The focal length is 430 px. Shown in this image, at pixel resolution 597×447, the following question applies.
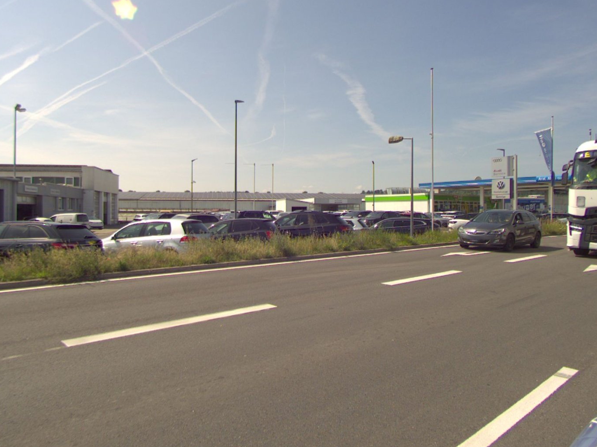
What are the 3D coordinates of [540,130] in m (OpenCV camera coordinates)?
(17.30, -6.50, 32.95)

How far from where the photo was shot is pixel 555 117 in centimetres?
3159

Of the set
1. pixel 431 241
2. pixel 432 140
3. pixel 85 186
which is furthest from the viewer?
pixel 85 186

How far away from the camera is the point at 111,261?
862 centimetres

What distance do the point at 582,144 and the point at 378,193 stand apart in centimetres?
5931

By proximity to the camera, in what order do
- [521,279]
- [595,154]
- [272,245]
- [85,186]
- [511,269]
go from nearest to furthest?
[521,279]
[511,269]
[272,245]
[595,154]
[85,186]

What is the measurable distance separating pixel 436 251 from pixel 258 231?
6.03m

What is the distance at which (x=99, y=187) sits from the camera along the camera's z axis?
180 ft

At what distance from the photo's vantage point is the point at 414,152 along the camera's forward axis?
57.7ft

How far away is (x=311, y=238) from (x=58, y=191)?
39254 millimetres

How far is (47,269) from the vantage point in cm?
764

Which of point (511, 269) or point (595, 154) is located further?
point (595, 154)

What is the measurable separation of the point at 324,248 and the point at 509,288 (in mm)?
5821

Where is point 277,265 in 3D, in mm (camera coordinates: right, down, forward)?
(-543, 978, 10586)

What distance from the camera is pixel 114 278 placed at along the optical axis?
811cm

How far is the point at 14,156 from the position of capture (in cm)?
3307

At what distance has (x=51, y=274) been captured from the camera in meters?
7.60

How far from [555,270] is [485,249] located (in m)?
5.17

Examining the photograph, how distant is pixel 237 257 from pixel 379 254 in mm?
4936

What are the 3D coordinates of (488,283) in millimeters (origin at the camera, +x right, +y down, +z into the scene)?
(3696, 1134, 9019)

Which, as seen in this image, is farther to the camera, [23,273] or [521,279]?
[521,279]

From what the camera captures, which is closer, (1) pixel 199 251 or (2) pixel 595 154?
(1) pixel 199 251

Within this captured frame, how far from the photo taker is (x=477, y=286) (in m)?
8.69
